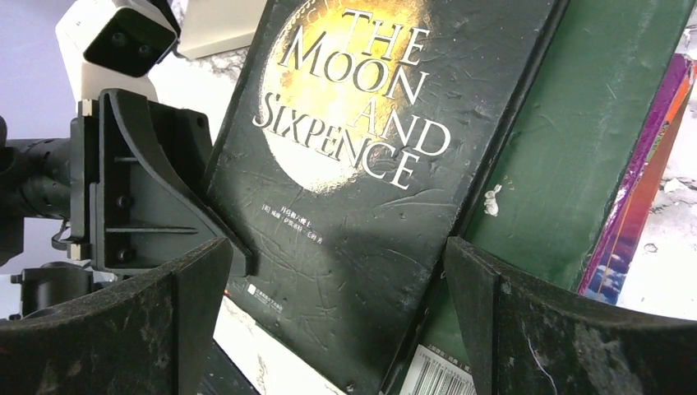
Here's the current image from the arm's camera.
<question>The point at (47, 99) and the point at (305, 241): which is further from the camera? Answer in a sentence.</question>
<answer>As for the point at (47, 99) and the point at (305, 241), the farther away is the point at (47, 99).</answer>
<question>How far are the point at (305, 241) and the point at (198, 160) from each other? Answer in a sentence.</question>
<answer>The distance separating the point at (305, 241) and the point at (198, 160) is roughly 10.5 centimeters.</answer>
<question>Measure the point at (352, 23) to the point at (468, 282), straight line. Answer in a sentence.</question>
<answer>Between the point at (352, 23) and the point at (468, 282), the distance is 12.9 centimeters.</answer>
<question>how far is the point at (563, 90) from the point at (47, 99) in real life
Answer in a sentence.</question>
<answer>The point at (563, 90) lies at a distance from the point at (47, 99) of about 73.5 centimeters.</answer>
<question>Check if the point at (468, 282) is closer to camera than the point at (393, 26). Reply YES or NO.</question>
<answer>YES</answer>
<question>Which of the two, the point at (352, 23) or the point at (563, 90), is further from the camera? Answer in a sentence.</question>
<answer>Given the point at (352, 23) and the point at (563, 90), the farther one from the lens is the point at (352, 23).</answer>
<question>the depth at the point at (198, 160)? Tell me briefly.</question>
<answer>The point at (198, 160) is at a depth of 23.3 centimeters.</answer>
